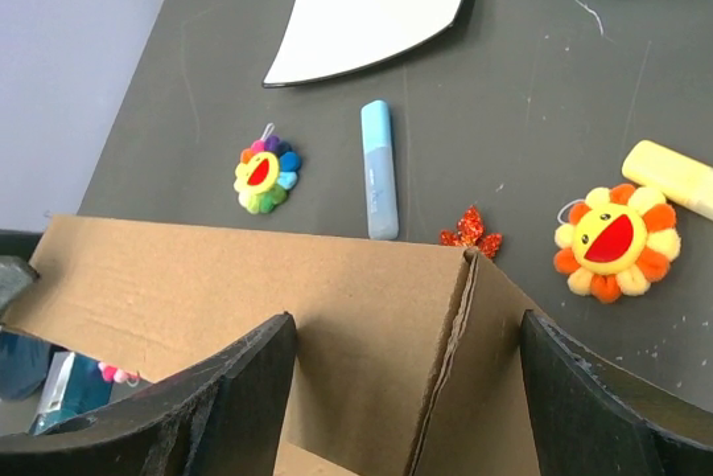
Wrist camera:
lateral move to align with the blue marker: 0.9 inches left.
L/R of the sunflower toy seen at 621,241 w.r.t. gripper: Right.
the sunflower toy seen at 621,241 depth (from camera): 10.6 inches.
